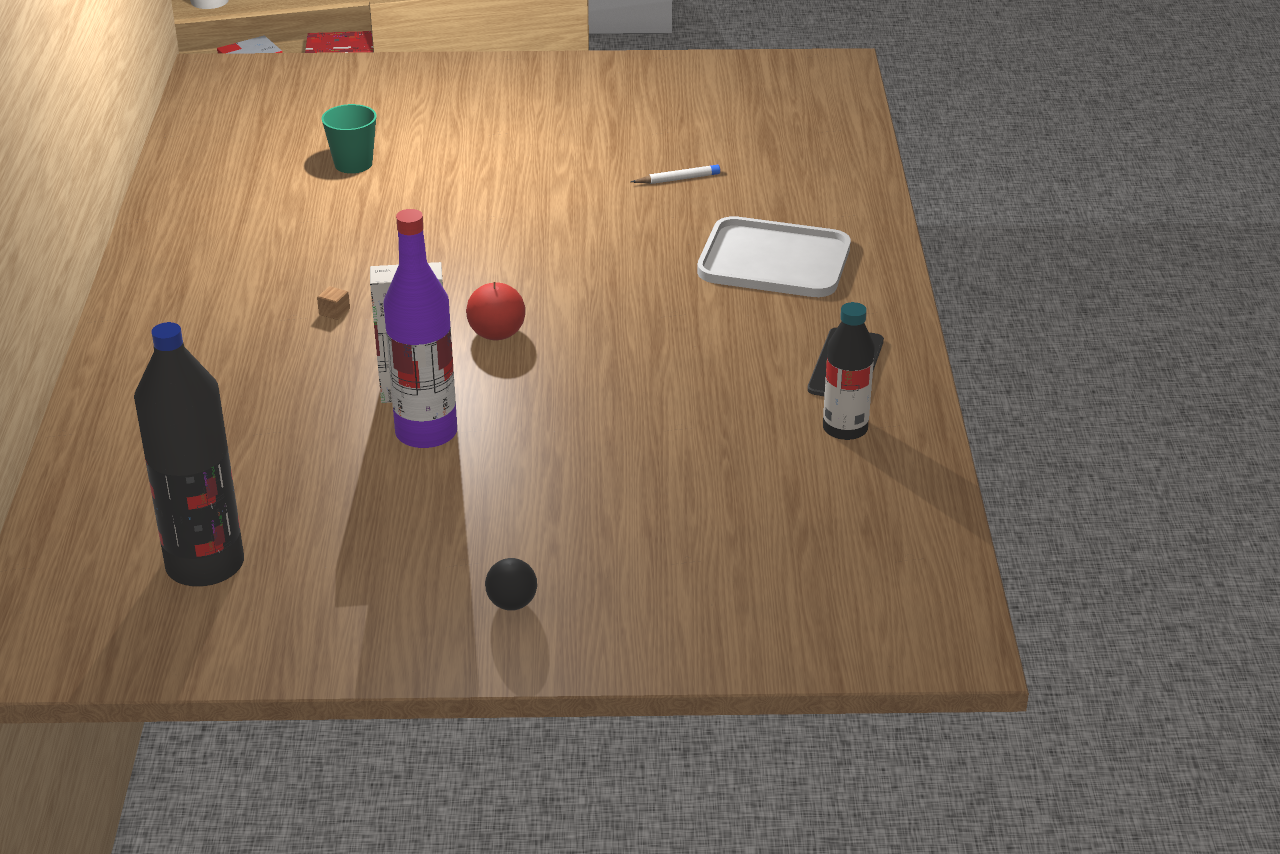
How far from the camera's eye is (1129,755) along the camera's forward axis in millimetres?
2990

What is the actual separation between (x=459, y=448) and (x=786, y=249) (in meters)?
0.61

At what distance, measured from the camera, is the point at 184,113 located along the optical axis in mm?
3163

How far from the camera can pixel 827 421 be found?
248.9cm

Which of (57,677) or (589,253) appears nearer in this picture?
(57,677)

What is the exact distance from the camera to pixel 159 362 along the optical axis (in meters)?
2.13

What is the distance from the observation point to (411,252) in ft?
7.67

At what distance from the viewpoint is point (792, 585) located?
7.457ft

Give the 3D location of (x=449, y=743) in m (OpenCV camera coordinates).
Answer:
(-0.279, 0.463, 3.012)

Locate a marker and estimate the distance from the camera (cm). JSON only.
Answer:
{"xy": [679, 174], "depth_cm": 298.6}

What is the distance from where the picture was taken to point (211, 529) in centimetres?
223.3

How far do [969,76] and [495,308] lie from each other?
2.40 meters

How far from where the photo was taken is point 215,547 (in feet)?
7.38

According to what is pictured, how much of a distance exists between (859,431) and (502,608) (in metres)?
0.53

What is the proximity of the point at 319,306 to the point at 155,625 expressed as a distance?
61.5 centimetres

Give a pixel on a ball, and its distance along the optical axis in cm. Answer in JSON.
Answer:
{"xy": [511, 584], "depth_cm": 220.4}

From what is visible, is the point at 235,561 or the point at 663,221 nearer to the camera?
the point at 235,561

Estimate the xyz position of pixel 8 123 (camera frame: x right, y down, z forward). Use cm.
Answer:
(-73.5, -35.3, 239.5)

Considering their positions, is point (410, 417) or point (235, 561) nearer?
point (235, 561)
